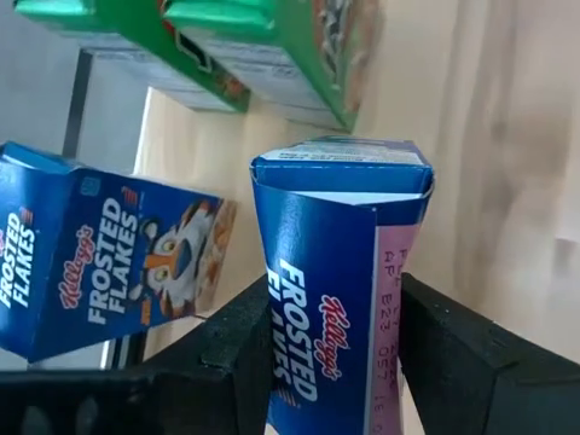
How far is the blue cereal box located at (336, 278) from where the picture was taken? 7.7 cm
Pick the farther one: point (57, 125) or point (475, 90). point (57, 125)
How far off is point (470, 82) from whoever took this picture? 24.7 cm
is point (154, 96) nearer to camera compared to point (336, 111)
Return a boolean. false
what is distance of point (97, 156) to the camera 148.6 cm
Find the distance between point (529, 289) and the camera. 22.7 cm
